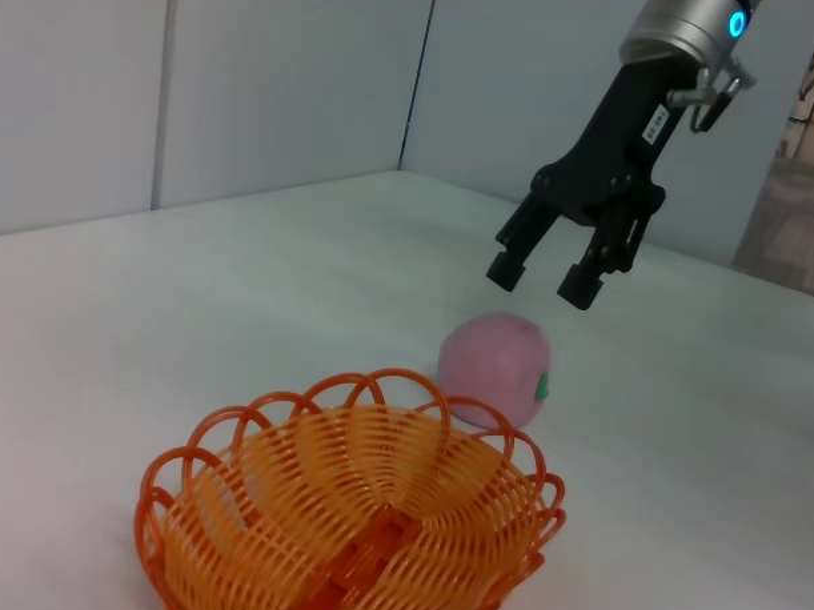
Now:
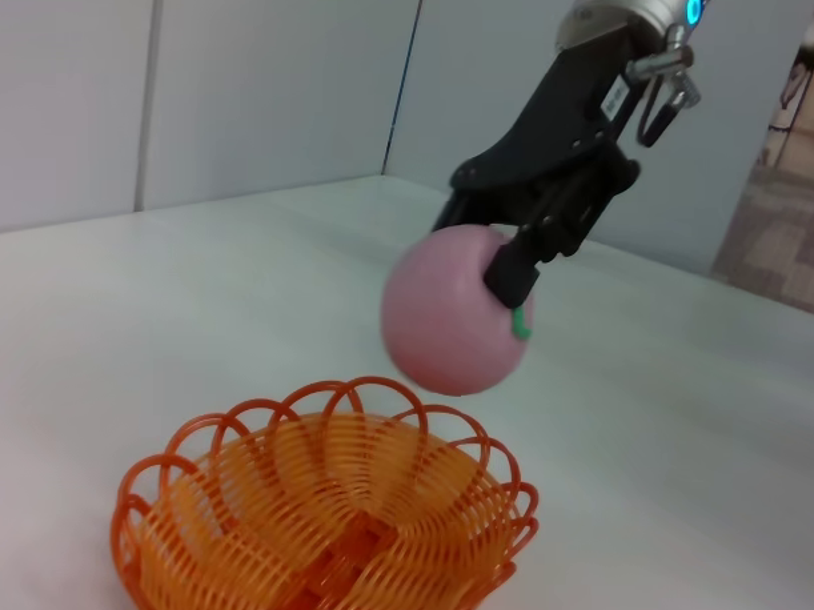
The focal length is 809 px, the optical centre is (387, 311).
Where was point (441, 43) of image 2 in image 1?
[456, 37]
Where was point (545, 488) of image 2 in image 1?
[570, 480]
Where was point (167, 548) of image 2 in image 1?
[191, 540]
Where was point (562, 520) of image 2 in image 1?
[588, 512]
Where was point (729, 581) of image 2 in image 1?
[759, 573]
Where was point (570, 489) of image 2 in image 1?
[595, 481]
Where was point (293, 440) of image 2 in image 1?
[315, 432]
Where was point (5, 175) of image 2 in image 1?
[25, 173]
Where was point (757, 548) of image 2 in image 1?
[787, 539]
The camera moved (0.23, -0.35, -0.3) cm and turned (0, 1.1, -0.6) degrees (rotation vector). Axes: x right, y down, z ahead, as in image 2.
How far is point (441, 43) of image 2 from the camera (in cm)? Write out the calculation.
Same point in image 1: (456, 37)
Lens distortion: small
Without the rotation = (456, 37) rotated by (0, -1.1, 0.6) degrees = (443, 38)
Parallax in y = 38 − 43 = -5 px, too small to triangulate
Depth ≈ 87.3 cm
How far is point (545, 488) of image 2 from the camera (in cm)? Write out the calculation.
Same point in image 1: (570, 480)
Lens distortion: small
Without the rotation = (570, 480) rotated by (0, -1.1, 0.6) degrees = (552, 481)
Parallax in x = 552 − 545 = 7 px, too small to triangulate
Depth ≈ 38.2 cm
